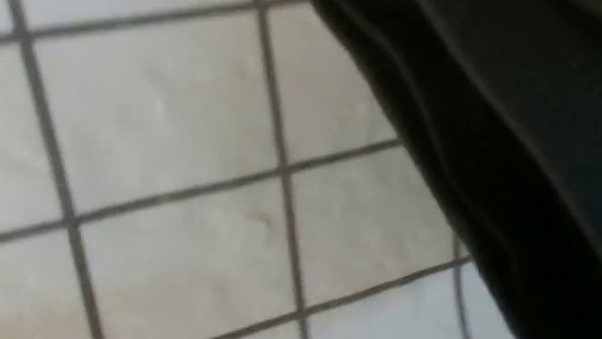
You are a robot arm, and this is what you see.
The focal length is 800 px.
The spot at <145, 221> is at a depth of 0.171 m.
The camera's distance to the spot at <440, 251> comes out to 0.208 m.
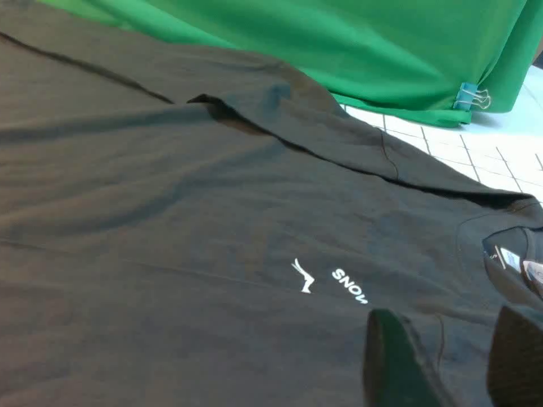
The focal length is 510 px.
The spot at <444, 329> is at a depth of 0.340 m.
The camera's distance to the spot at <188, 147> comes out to 0.456 m.
